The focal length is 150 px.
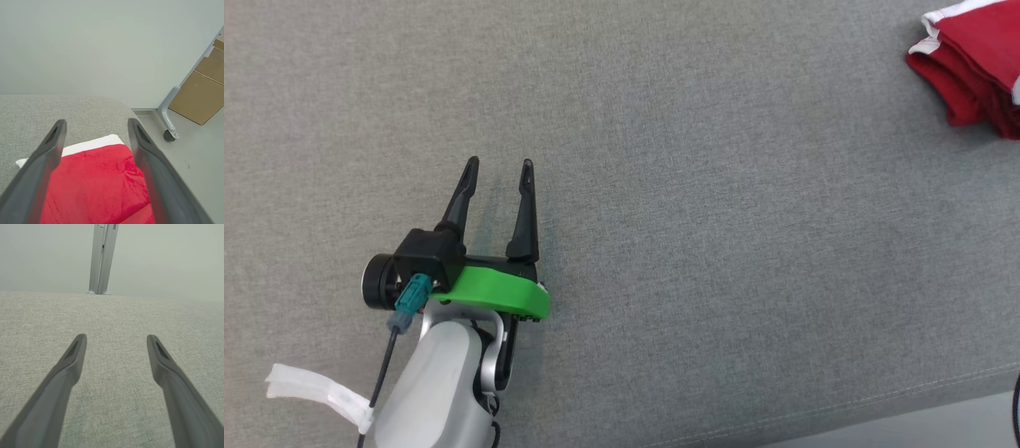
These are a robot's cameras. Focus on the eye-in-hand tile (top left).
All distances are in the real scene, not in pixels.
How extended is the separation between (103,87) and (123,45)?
0.633 ft

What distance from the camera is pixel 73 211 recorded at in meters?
0.142

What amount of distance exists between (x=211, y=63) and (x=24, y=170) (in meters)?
0.981

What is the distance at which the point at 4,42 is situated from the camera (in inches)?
16.31

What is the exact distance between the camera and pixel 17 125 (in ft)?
0.759

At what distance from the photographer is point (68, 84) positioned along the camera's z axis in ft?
1.960

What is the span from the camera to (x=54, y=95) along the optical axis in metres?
0.331

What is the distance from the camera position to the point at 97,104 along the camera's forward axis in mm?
350

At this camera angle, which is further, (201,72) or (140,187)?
(201,72)

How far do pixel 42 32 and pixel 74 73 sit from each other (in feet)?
0.592

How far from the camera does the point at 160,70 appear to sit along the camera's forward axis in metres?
0.711

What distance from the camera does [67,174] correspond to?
0.546 feet

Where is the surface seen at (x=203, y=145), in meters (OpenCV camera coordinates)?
(0.519, 0.191, 0.943)

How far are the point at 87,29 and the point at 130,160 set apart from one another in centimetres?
42.5

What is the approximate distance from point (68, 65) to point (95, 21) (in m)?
0.169

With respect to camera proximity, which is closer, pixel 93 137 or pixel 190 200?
pixel 190 200

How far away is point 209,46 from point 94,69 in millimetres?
500

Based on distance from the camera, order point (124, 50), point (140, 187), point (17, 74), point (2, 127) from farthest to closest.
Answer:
point (124, 50) → point (17, 74) → point (2, 127) → point (140, 187)

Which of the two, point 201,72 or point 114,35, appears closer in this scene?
point 114,35

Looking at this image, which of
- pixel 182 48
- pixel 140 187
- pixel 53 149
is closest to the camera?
pixel 53 149

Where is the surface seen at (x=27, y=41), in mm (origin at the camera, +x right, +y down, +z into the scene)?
(-255, -217, 435)

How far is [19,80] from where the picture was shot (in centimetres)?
51.5

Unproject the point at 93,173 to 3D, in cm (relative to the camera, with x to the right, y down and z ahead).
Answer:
(-2.3, 7.6, 18.7)
